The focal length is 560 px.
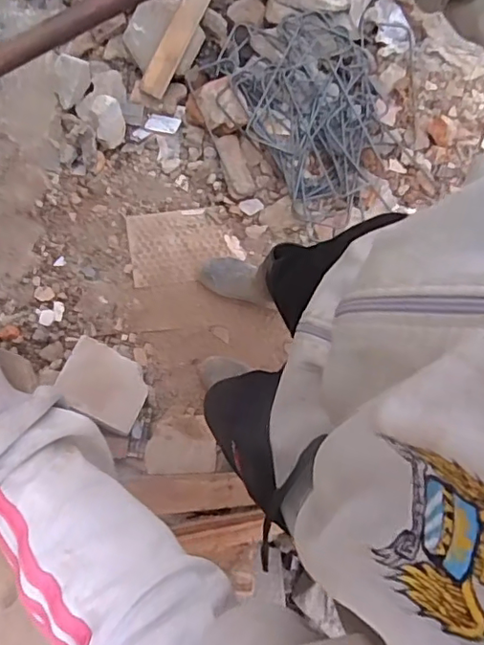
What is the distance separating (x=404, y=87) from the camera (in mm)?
1522

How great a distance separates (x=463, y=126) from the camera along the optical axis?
1.531 meters

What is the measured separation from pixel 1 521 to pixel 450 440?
0.243 metres

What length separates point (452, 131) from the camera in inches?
59.65

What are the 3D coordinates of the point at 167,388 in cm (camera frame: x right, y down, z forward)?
(-19.3, 14.4, 134.1)

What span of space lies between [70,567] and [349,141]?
4.458ft

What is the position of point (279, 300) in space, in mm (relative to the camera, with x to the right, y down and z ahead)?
(53, -46, 959)

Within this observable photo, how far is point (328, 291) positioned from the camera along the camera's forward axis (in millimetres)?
492

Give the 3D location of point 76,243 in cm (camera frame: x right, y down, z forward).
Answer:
(-45.0, -21.9, 140.7)

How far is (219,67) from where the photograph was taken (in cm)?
143.7

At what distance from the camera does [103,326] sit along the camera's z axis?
1345mm

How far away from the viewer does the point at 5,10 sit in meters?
1.481

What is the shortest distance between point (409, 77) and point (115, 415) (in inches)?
46.65

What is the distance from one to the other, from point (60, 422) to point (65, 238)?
1.163m

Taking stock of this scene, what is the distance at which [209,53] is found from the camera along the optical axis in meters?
1.457

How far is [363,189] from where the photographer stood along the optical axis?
1.459 meters

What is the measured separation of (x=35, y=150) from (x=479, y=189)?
1.415 m
